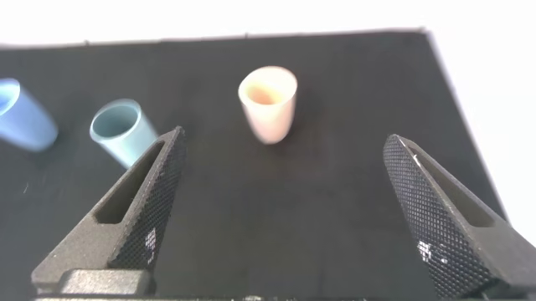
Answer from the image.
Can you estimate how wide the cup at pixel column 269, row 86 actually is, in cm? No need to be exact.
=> Around 8 centimetres
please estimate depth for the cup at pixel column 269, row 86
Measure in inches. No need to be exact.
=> Around 17 inches
